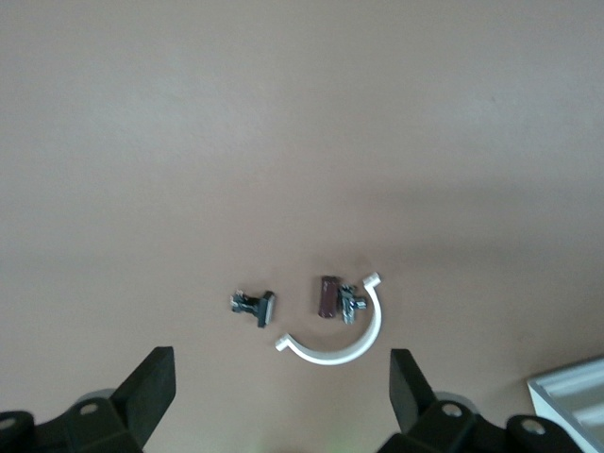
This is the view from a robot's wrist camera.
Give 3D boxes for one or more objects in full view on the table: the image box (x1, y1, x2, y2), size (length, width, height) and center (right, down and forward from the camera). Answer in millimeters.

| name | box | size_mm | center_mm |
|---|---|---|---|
| dark metal knob | [230, 291, 276, 327] | [67, 50, 29] | [-76, 119, 571] |
| white curved handle | [276, 273, 382, 365] | [197, 93, 18] | [63, 170, 586] |

